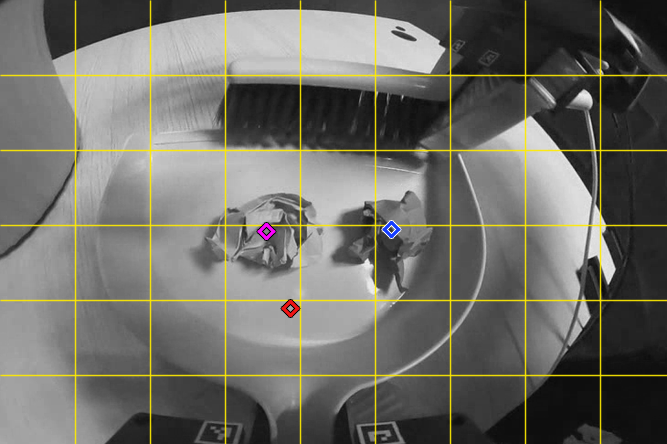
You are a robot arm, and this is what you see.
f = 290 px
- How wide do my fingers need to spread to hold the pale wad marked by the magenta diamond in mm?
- Approx. 60 millimetres.
